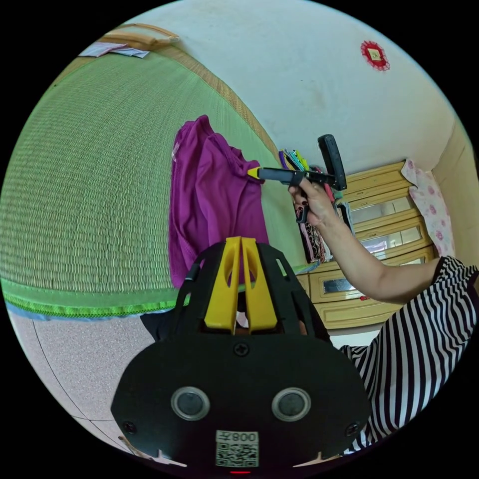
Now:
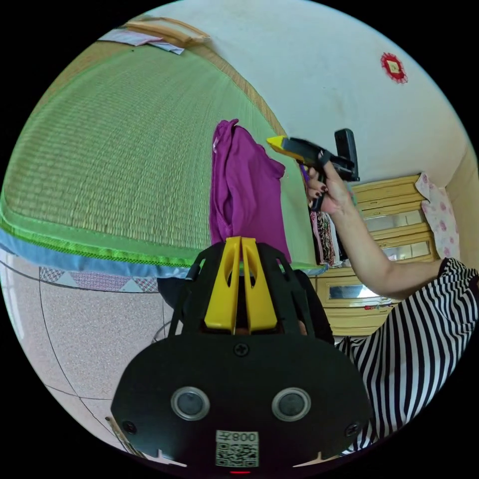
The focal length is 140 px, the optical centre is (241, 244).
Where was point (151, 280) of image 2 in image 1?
hidden
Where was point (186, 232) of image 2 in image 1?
[139, 271]
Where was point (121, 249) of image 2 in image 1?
[71, 305]
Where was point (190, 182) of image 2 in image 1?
[140, 205]
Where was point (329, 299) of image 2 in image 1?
[324, 293]
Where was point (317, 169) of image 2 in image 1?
moved
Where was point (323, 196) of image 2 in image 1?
moved
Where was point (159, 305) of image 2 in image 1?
hidden
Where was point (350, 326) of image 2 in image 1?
[347, 318]
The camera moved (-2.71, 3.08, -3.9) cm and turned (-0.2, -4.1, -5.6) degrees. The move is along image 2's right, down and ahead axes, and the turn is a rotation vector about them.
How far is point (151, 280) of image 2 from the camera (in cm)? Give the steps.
In image 1: hidden, so can't triangulate
Depth by eye ≈ 55.1 cm
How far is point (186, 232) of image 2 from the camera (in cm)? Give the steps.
In image 1: (139, 271)
Lens distortion: too large to triangulate
Depth by eye ≈ 16.0 cm
